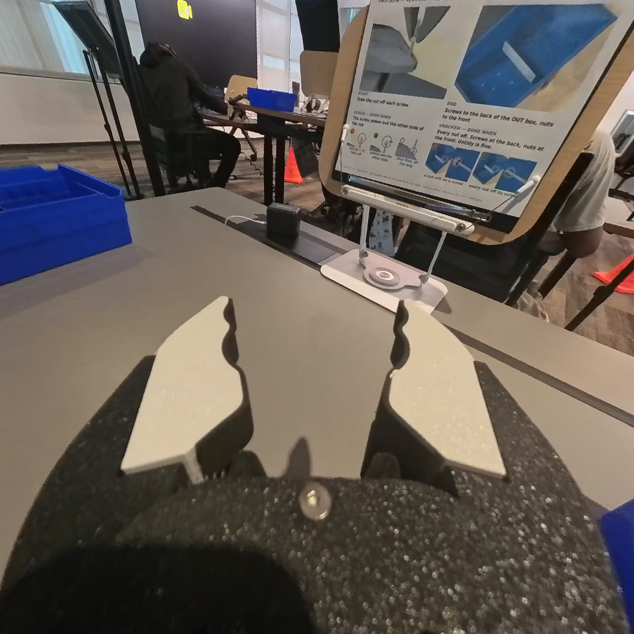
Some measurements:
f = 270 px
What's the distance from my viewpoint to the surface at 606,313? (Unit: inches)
It's about 77.9in away.
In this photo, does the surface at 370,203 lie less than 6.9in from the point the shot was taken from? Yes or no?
No
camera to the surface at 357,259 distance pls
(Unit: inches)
Close to 23.3in.
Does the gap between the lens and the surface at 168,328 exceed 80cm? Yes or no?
No
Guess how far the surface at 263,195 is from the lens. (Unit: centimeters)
315.5cm or so.
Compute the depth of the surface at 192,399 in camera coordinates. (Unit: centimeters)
Estimated at 7.3cm.
